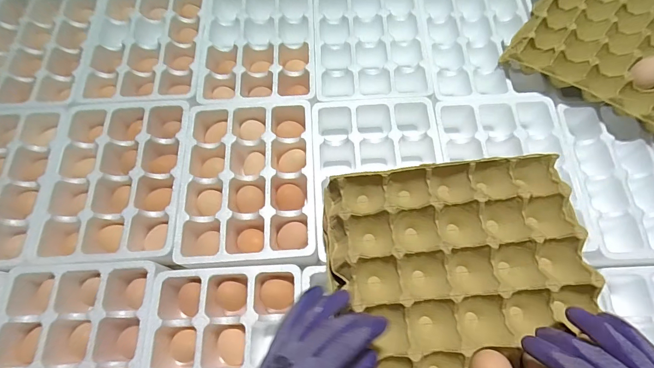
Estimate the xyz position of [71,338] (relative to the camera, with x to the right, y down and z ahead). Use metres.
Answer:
(-0.317, 0.193, 0.446)

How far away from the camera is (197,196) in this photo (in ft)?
1.700

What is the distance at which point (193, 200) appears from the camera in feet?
1.677

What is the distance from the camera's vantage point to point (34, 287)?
458 millimetres

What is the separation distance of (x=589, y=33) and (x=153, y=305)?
2.422ft

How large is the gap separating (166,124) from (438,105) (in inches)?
16.81

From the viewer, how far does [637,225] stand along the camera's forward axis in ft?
1.471

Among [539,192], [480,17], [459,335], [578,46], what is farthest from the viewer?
[480,17]

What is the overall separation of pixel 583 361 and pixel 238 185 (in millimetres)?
436

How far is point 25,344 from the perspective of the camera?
0.442m

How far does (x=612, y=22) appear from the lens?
20.51 inches

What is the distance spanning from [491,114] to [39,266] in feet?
2.152

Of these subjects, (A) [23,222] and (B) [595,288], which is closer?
(B) [595,288]

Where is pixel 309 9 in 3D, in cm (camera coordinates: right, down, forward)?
(-2.9, -30.5, 61.8)

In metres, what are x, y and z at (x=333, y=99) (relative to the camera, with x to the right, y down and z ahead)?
(0.012, -0.130, 0.541)

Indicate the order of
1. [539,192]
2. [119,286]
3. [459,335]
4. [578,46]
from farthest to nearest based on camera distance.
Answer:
[578,46]
[119,286]
[539,192]
[459,335]

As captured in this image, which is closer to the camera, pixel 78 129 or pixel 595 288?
pixel 595 288

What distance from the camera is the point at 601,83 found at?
49.3 cm

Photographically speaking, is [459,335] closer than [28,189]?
Yes

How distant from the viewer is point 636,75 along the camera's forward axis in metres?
0.492

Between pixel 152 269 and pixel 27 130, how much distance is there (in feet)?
0.982

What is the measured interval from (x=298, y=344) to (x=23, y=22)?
71.5 centimetres

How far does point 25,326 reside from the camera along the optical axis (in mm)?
442
